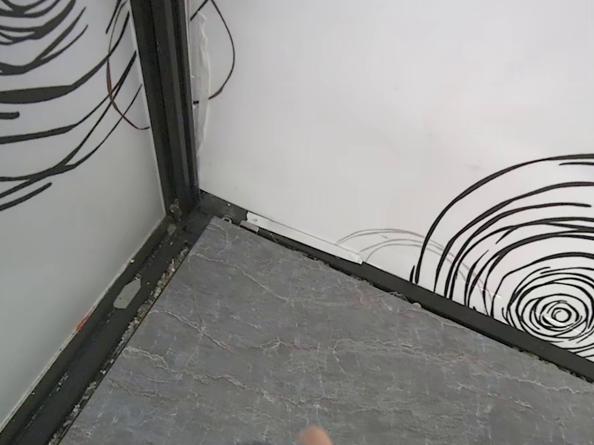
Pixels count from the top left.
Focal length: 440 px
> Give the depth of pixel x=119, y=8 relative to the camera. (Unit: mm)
365 mm or so.
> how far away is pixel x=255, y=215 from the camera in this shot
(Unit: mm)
511 mm, roughly.
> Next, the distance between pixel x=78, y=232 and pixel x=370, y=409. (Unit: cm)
It comes to 29.1 cm.
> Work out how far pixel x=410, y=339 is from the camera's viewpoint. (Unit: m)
Depth: 0.419 m.
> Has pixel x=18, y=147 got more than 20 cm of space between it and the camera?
yes
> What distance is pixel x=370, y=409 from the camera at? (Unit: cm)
Pixel x=370, y=409 sits about 36.9 cm away.
